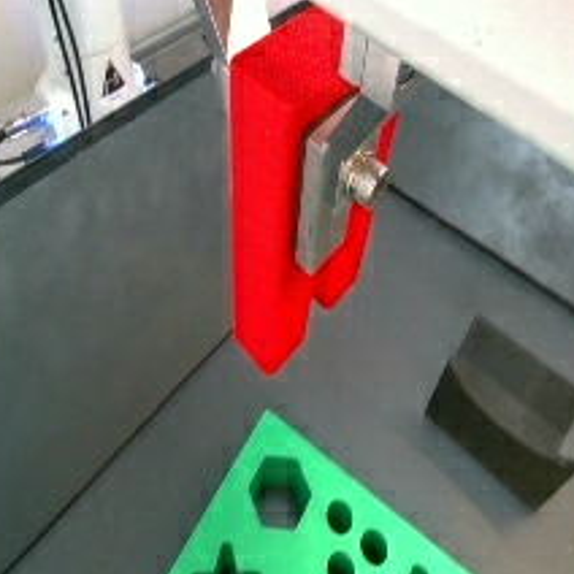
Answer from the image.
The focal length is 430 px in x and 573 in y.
**Work out how far pixel (469, 475) is from the camera's viewpoint.
a. 0.234 meters
b. 0.434 meters**
b

**For this image, determine the depth of pixel (147, 502).
a. 0.181 meters
b. 0.083 meters
c. 0.397 meters**
c

**Depth estimate for pixel (315, 486), please.
a. 0.367 meters
b. 0.180 meters
c. 0.747 meters**
a

**what is distance between pixel (374, 255) and pixel (469, 475)
a. 0.470 meters
b. 0.062 meters
c. 0.240 meters
d. 0.122 meters**
c

**What is the depth value of pixel (374, 255)?
a. 1.265 meters
b. 0.587 meters
c. 2.727 meters**
b

**I want to know how far pixel (201, 569) is from the camera.
a. 0.473 meters
b. 0.325 meters
c. 0.689 meters**
b

**Which of pixel (426, 461) and pixel (272, 534) is the camera farther from?
a. pixel (272, 534)
b. pixel (426, 461)**
b

